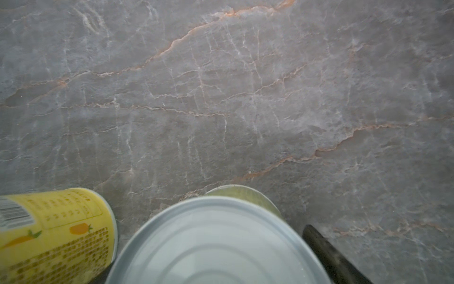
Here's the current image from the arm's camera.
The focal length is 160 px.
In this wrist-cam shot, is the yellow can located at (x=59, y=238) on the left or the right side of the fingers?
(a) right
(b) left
b
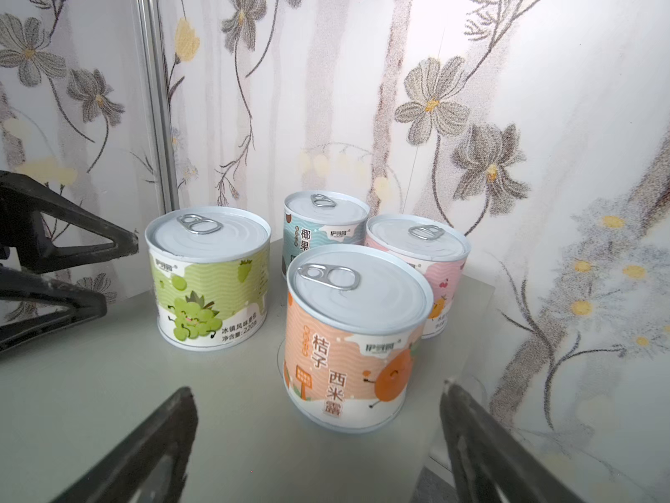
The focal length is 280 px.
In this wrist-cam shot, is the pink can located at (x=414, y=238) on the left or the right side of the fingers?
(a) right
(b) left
a
